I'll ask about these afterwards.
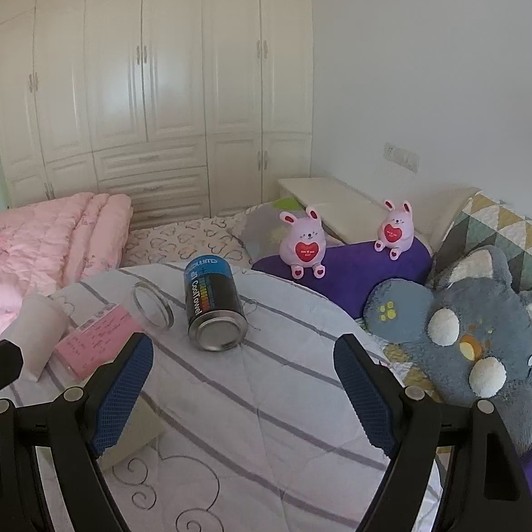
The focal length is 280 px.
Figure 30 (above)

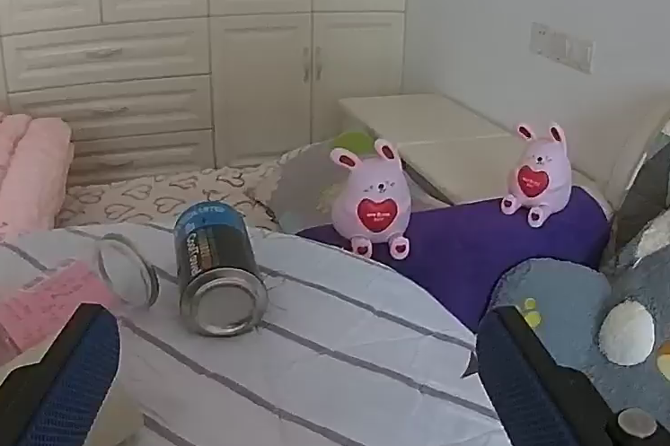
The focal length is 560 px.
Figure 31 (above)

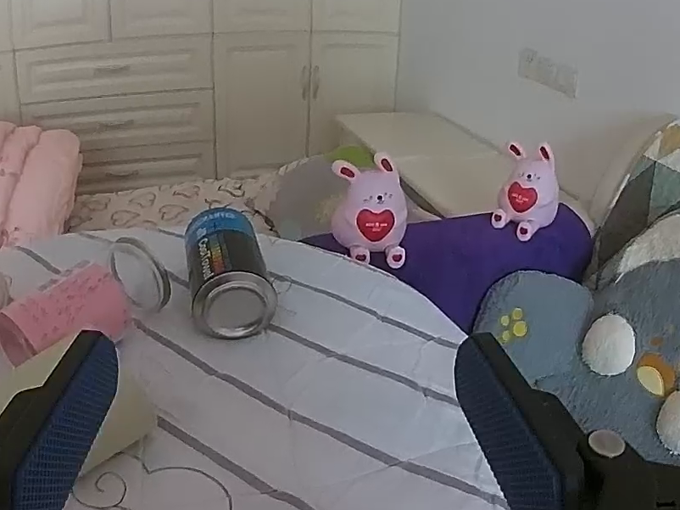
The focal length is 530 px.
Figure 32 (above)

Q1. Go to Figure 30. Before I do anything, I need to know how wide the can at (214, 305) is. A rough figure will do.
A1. Around 0.06 meters, I'd say.

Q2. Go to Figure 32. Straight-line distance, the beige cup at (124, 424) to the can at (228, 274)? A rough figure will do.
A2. Somewhere around 0.14 meters.

